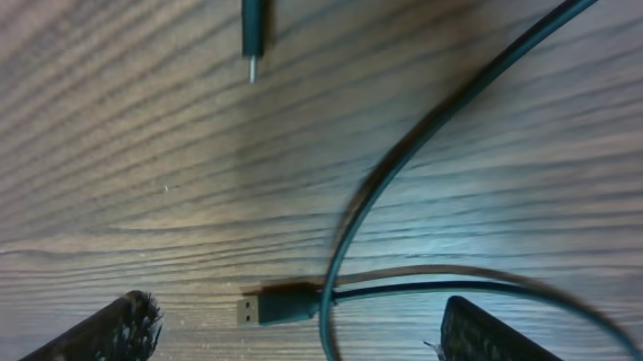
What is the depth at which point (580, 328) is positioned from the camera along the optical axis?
0.485ft

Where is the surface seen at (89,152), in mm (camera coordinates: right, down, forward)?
(-102, -12, 156)

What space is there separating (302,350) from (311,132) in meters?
0.12

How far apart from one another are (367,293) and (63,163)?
0.15 m

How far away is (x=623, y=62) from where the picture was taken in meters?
0.10

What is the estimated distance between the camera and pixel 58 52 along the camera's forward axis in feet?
0.44

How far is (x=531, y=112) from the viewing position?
0.371 feet

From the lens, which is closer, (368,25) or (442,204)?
(368,25)

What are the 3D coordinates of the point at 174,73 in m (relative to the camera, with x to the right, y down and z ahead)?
(-0.054, -0.039, 0.130)

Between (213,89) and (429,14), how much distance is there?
75 millimetres

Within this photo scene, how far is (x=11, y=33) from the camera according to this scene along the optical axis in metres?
0.14

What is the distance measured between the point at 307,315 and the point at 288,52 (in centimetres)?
11.3

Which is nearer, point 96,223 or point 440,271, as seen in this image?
point 440,271

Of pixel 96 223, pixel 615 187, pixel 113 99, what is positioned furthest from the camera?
pixel 96 223

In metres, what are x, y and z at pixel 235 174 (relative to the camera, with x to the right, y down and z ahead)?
(-0.035, -0.003, 0.146)

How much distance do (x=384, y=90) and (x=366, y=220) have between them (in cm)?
5.1

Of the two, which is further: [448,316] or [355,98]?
[355,98]

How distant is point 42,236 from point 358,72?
0.19 m

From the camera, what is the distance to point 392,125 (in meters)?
0.12

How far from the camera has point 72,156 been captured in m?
0.16

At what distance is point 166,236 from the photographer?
0.17m

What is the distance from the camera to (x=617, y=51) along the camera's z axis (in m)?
0.10

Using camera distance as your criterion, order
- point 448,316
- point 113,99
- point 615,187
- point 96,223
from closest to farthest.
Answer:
point 448,316 < point 615,187 < point 113,99 < point 96,223
